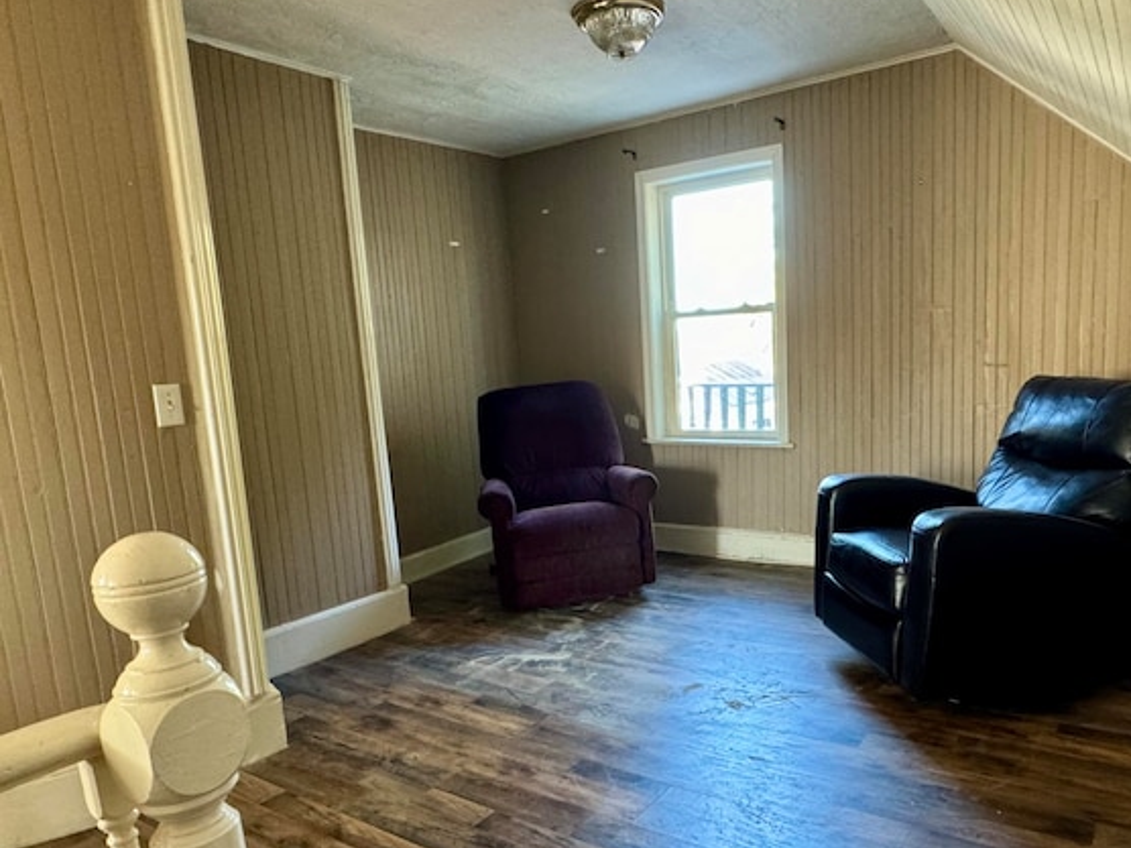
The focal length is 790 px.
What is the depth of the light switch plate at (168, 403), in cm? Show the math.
Edges: (169, 383), (169, 428)
Real span: about 12.8 cm
Span in pixels = 428 - 383 = 45 px
Depth = focal length * real span / span in pixels = 790 * 12.8 / 45 = 224.7 cm
